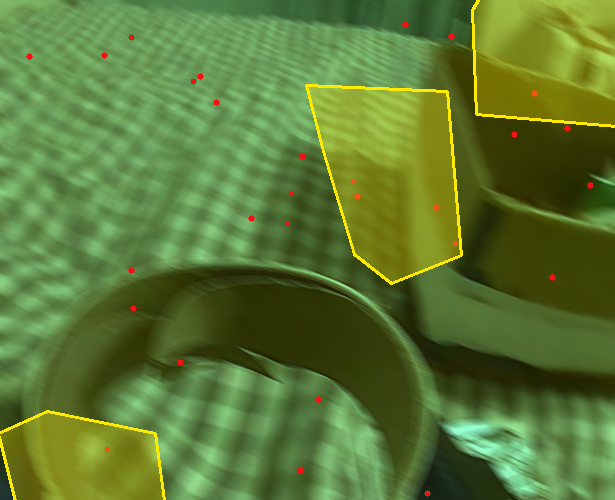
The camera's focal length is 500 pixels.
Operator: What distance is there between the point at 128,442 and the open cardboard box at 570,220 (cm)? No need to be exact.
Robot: 19 centimeters
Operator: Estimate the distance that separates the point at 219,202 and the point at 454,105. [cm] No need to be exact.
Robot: 15 centimeters
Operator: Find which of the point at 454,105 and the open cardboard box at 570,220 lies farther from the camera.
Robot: the point at 454,105
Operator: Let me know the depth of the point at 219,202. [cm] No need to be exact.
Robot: 29 centimeters
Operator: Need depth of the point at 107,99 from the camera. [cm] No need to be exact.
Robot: 37 centimeters
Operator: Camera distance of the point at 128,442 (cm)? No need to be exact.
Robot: 16 centimeters
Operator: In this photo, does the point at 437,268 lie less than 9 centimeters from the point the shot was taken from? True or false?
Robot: false
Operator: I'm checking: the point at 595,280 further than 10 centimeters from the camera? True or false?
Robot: true
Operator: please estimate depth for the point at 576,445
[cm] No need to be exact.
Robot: 22 centimeters
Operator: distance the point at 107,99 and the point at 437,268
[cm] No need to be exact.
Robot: 29 centimeters
